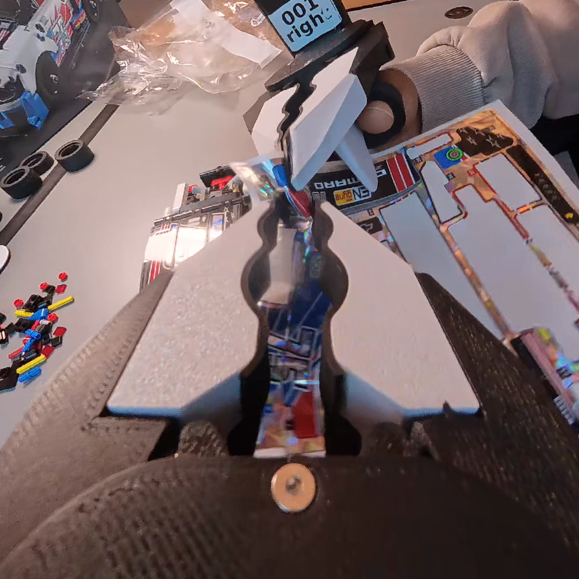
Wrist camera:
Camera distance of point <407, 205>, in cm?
approximately 16.8 centimeters
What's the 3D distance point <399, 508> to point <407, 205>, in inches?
approximately 5.5 inches
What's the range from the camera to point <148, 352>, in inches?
approximately 3.0 inches
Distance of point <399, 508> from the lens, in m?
approximately 0.053 meters
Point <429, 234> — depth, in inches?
approximately 6.3 inches
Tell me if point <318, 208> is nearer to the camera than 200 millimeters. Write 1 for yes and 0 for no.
1
